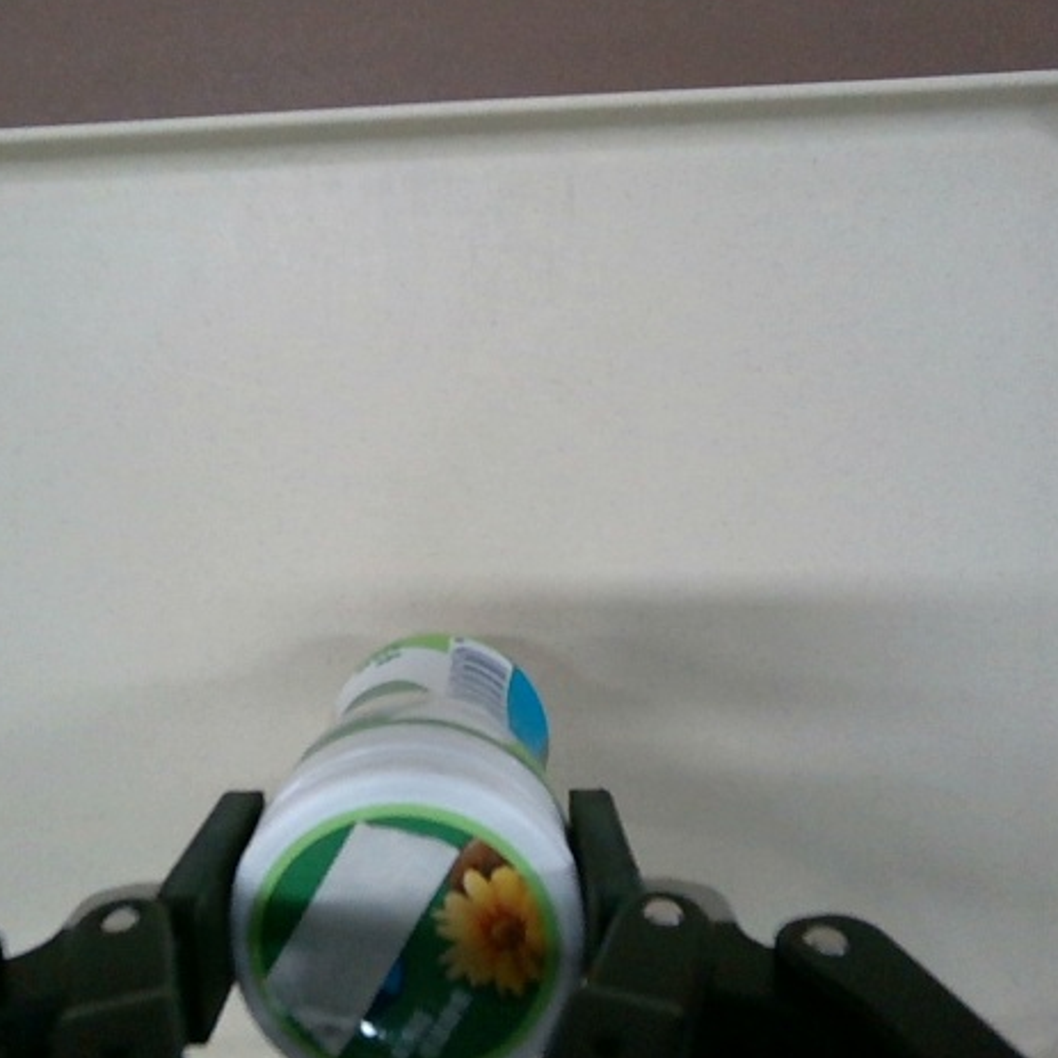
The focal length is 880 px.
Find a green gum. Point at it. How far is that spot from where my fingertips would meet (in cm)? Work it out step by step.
Where the fingertips would meet: at (419, 822), depth ≈ 15.5 cm
Green gum: at (410, 890), depth ≈ 12.6 cm
Forward = object depth - fingertip depth = 12.6 - 15.5 = -2.9 cm
Right of the fingertips ≈ 0.0 cm
Down from the fingertips ≈ 0.0 cm
Total distance = √(forward² + right² + down²) = √((-2.9)² + 0.0² + 0.0²) = 2.9 cm
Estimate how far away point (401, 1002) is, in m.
0.128
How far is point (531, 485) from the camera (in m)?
0.235
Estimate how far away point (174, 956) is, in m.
0.102
